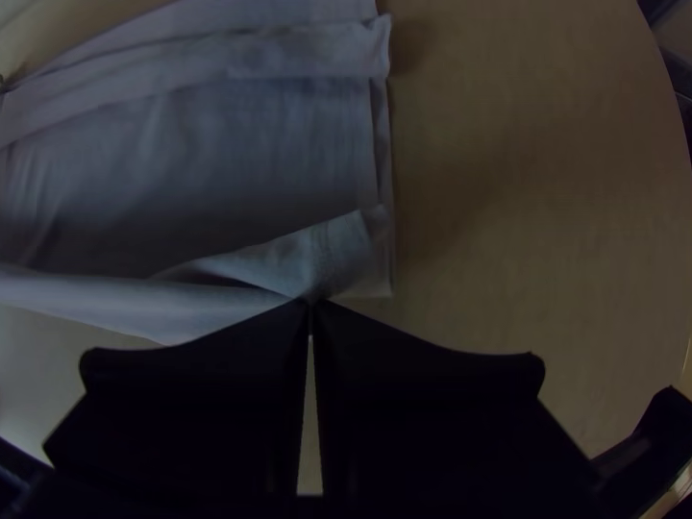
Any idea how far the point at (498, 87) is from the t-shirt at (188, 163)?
21.4 cm

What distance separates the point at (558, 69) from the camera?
17.9 cm

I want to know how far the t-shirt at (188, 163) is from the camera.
19.3 cm

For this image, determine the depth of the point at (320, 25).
18.1 cm

